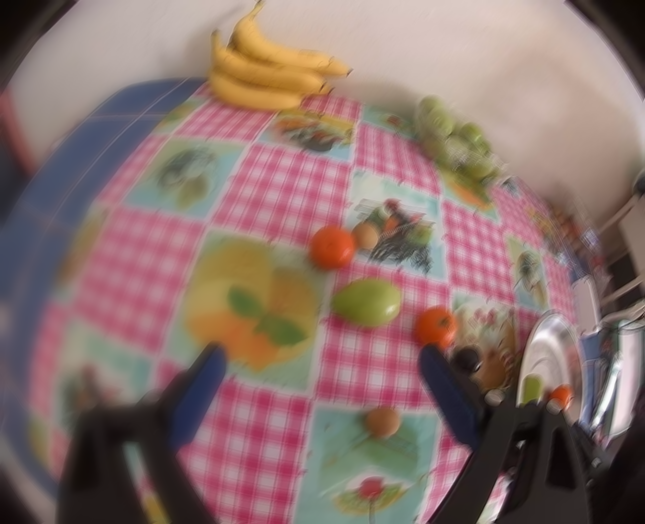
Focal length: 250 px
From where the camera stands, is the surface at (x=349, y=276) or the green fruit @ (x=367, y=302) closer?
the green fruit @ (x=367, y=302)

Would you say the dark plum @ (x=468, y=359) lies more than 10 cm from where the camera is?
yes

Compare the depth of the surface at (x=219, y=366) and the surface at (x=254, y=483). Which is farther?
the surface at (x=254, y=483)

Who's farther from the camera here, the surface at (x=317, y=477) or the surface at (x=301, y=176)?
the surface at (x=301, y=176)

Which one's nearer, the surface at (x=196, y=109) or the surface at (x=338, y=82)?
the surface at (x=196, y=109)

